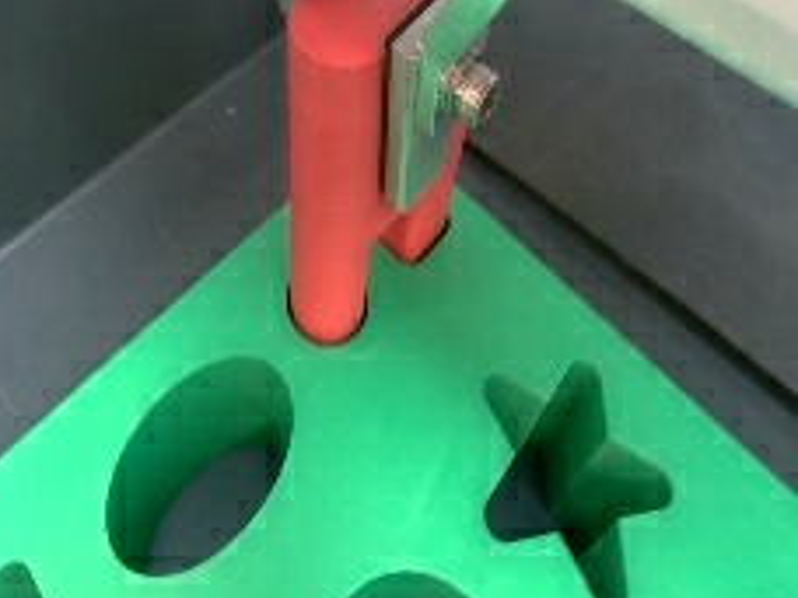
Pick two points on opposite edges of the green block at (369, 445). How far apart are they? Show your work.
Physical span ≈ 20.6 cm
Edge pixels: (15, 445), (736, 445)
Span in pixels = 736 − 15 = 721 px
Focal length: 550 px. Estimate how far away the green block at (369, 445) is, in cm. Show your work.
Depth = focal length × physical span / span in pixels = 550 × 20.6 / 721 = 15.7 cm
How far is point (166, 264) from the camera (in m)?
0.24
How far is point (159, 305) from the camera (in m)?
0.23
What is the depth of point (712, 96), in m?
0.23
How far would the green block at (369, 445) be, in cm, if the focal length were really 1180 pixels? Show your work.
Depth = focal length × physical span / span in pixels = 1180 × 20.6 / 721 = 33.7 cm
